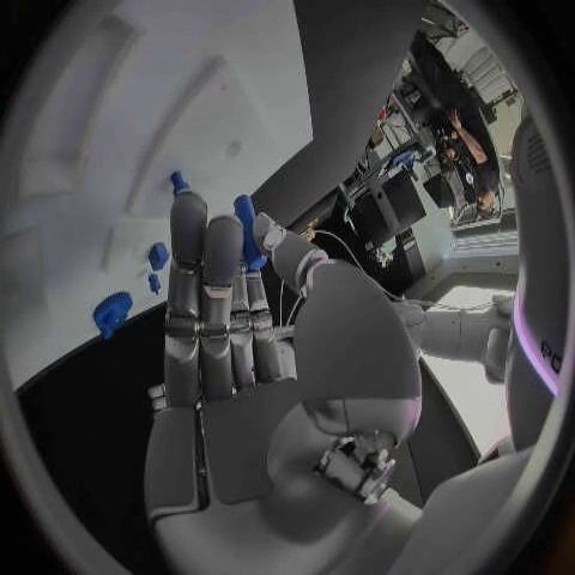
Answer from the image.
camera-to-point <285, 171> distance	22.5 cm
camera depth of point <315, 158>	24.3 cm
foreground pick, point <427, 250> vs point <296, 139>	Point <296, 139>
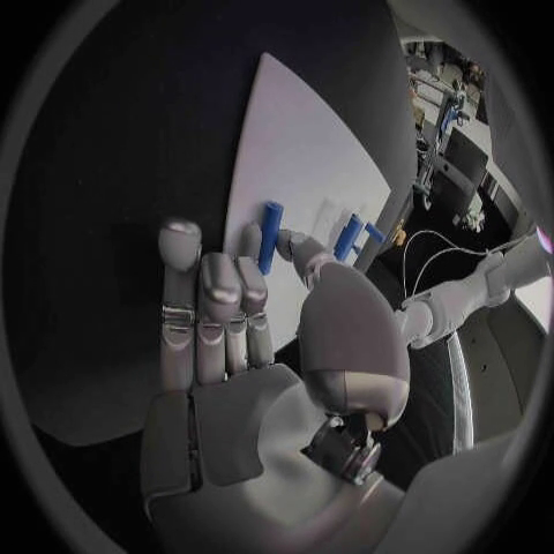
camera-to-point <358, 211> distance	22.1 cm
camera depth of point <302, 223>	15.7 cm
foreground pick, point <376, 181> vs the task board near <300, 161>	The task board near <300, 161>
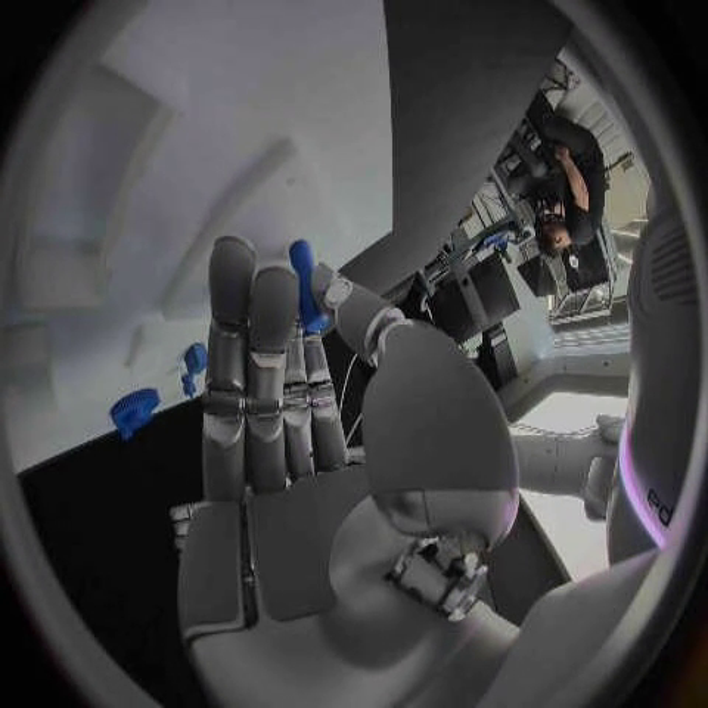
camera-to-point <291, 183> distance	8.2 cm
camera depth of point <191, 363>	13.7 cm
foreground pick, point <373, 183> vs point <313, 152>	Point <313, 152>
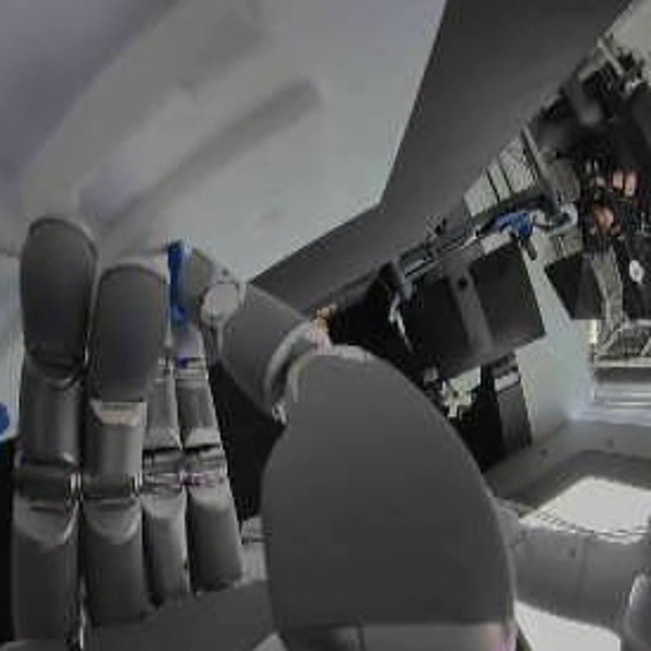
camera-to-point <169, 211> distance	10.7 cm
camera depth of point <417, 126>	17.4 cm
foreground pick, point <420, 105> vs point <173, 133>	Point <173, 133>
